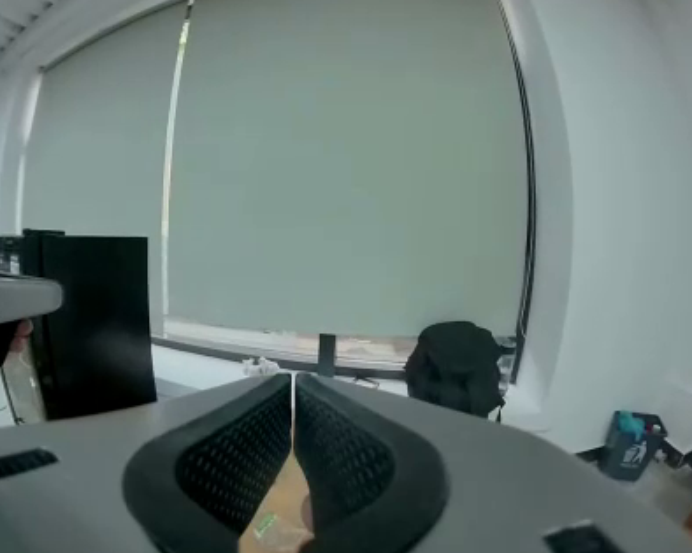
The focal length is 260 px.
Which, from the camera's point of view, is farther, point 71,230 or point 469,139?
point 71,230

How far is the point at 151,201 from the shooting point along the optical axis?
3.569 feet

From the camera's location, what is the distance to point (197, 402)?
76mm

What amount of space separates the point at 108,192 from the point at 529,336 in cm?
228.4

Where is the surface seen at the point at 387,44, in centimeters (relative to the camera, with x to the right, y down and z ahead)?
(22.8, -103.1, 95.8)

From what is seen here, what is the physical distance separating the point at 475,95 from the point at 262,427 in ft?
4.51

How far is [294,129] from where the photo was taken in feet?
3.35

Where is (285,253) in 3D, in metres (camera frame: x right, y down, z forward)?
(-0.255, -0.096, 1.100)

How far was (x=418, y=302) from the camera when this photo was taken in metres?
1.12

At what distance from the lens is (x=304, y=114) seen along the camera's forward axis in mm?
1013

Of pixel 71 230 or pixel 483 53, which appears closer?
pixel 483 53

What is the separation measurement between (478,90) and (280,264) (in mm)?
1176

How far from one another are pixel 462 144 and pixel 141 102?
1.67 m

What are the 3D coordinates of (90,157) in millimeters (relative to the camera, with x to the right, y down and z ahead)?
(-1542, -717, 1069)

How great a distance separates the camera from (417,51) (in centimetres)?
96.1

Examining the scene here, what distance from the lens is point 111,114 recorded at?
103.0 centimetres

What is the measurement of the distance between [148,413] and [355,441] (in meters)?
0.06

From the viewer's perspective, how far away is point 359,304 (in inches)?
44.31

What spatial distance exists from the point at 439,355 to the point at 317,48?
141.7 centimetres

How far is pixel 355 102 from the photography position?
100.3 centimetres
